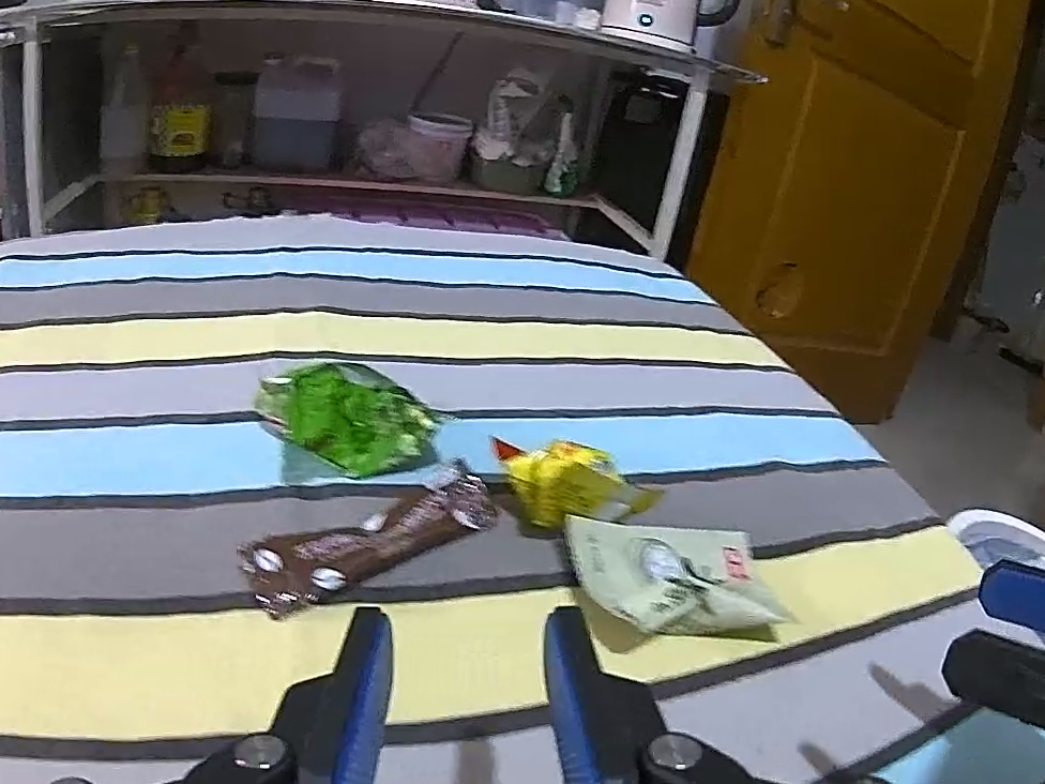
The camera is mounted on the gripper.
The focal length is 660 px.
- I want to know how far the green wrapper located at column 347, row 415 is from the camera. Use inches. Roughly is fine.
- 10 inches
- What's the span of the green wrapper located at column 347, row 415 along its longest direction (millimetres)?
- 65 millimetres
